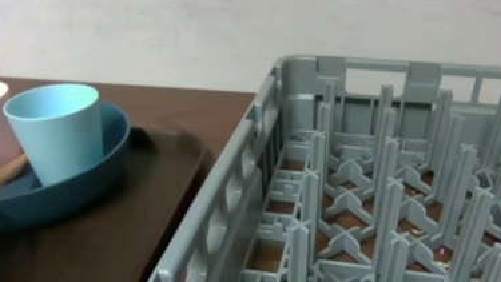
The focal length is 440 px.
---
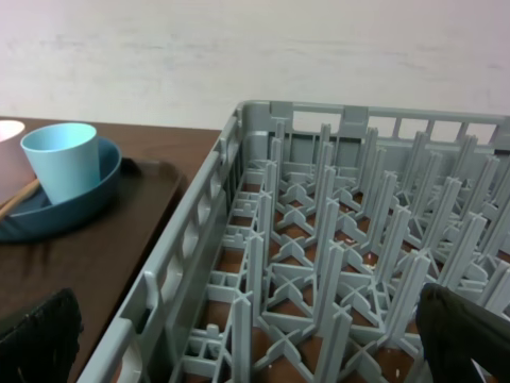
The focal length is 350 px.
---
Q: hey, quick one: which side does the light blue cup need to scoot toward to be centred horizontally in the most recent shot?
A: right
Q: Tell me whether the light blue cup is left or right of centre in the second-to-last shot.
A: left
